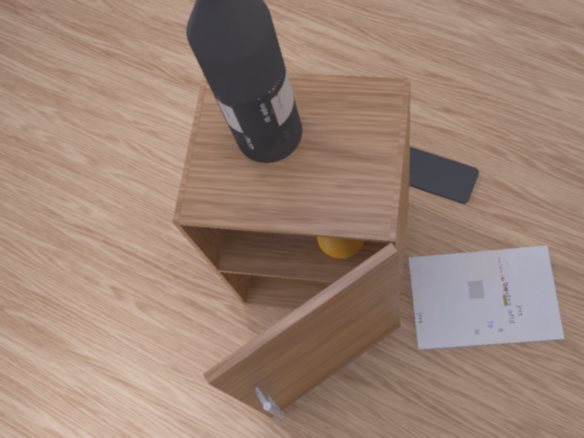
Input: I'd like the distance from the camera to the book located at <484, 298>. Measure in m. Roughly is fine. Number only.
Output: 1.2
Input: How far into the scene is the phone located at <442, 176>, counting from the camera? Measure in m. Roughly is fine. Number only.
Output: 1.3
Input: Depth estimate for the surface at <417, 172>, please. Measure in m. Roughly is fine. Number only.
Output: 1.3
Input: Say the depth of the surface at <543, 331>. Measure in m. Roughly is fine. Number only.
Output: 1.2
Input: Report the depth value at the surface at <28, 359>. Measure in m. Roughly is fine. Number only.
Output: 1.3
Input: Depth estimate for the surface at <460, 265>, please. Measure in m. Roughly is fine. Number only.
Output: 1.3
